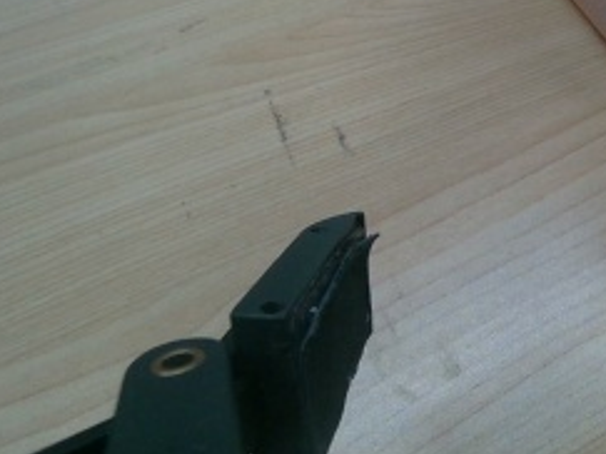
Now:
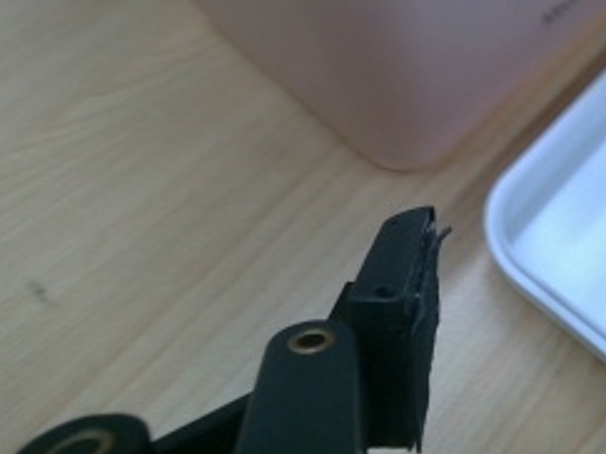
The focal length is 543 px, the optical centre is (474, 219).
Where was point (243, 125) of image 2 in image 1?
[547, 51]
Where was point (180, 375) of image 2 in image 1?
[449, 249]
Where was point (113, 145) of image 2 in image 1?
[427, 35]
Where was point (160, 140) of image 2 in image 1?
[469, 43]
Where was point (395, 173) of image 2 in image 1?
out of view
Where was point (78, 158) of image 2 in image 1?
[395, 37]
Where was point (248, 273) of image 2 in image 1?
[528, 180]
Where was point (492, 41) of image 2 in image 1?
out of view
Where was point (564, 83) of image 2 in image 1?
out of view
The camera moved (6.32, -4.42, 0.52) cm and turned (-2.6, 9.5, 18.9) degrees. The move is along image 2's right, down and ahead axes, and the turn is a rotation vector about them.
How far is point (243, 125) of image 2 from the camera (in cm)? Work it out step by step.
In image 1: (547, 51)
Lens distortion: small
Corrected for the turn = (547, 51) rotated by (2.6, -9.5, -18.9) degrees = (395, 24)
Disparity in x = 395 − 243 = 152 px
Pixels from centre = 395 − 474 = -79 px
Depth = (focal length × move right − pixels from centre × move ahead) / disparity = (543 × 6.32 − (-79) × 0.52) / 152 = (3431.76 − (-41.08)) / 152 = 3472.84 / 152 = 22.8 cm
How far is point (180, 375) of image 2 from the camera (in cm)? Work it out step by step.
In image 1: (449, 249)
Lens distortion: small
Corrected for the turn = (449, 249) rotated by (2.6, -9.5, -18.9) degrees = (366, 247)
Disparity in x = 366 − 180 = 186 px
Pixels from centre = 366 − 474 = -108 px
Depth = (focal length × move right − pixels from centre × move ahead) / disparity = (543 × 6.32 − (-108) × 0.52) / 186 = (3431.76 − (-56.16)) / 186 = 3487.92 / 186 = 18.8 cm
